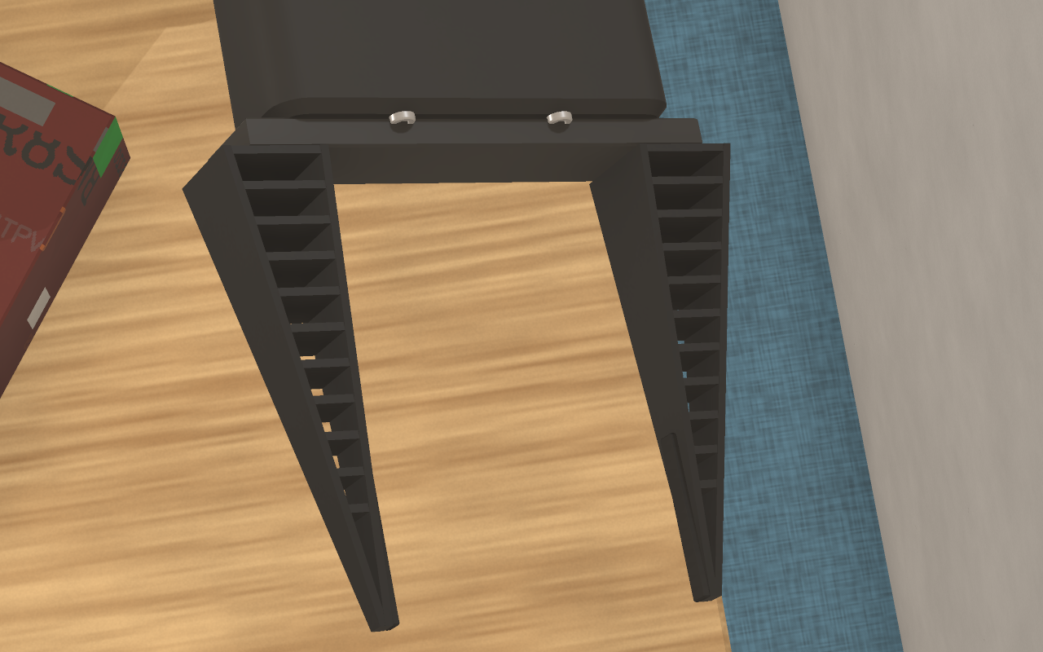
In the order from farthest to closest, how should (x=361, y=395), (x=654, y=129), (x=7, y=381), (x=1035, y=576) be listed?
(x=1035, y=576), (x=7, y=381), (x=654, y=129), (x=361, y=395)

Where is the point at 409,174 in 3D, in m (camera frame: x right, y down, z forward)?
(-0.022, -0.029, 0.567)

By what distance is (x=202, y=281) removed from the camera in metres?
0.90

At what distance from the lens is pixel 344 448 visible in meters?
0.54

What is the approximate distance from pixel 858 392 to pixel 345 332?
1.03 metres

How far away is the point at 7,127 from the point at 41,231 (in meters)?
0.03

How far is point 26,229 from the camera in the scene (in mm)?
861

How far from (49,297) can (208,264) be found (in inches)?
1.95

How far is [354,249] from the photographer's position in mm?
906

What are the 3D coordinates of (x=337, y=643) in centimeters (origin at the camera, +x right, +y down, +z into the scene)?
(-5.5, 9.5, 87.6)

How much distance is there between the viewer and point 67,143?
86.8 centimetres

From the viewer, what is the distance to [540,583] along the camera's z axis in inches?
34.72

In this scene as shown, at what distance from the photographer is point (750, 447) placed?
1.55 meters

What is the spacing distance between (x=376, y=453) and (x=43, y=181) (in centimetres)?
12.9

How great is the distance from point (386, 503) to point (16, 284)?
129 mm

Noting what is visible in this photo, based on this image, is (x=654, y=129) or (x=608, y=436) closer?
(x=654, y=129)

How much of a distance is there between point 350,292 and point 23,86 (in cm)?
11.7

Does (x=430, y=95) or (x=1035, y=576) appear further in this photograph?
(x=1035, y=576)

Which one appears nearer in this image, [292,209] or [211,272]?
[292,209]

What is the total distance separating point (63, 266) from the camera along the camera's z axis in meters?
0.89

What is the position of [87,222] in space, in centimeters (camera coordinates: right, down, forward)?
(-13.3, -3.2, 89.6)

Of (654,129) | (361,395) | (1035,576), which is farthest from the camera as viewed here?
(1035,576)

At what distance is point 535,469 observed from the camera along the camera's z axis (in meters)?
0.89
